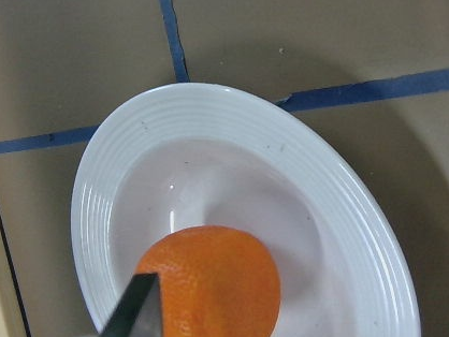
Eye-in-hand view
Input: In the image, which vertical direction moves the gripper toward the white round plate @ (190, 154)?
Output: Up.
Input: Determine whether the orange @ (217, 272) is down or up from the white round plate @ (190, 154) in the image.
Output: Down.
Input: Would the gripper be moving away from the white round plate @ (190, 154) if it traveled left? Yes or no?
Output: No.
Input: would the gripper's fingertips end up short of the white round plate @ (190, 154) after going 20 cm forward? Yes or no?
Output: No.
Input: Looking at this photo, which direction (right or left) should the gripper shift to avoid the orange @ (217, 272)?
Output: Right.
